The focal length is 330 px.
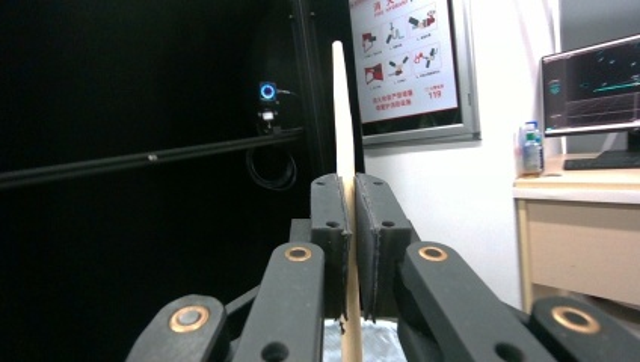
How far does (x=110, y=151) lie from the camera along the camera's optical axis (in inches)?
40.91

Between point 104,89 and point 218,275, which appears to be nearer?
point 104,89

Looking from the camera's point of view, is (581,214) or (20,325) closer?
(20,325)

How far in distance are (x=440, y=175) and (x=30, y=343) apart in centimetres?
153.7

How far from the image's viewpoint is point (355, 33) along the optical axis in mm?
1557

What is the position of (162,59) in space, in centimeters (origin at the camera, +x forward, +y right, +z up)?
(113.6, -54.6, 42.2)

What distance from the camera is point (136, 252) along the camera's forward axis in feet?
3.713

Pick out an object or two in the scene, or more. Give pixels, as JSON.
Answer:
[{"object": "stick", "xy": [344, 119]}]

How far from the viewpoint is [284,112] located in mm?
1459

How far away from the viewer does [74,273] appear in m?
1.017

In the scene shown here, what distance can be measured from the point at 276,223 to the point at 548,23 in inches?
61.29

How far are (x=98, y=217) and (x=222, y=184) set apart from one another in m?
0.435

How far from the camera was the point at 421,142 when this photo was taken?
4.786 feet

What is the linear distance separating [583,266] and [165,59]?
164.7 cm

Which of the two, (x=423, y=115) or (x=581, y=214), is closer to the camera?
(x=581, y=214)

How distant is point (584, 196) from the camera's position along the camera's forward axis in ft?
3.564

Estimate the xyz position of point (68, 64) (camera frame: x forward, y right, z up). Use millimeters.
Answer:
(964, -742, 346)

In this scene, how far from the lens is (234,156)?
1.355m
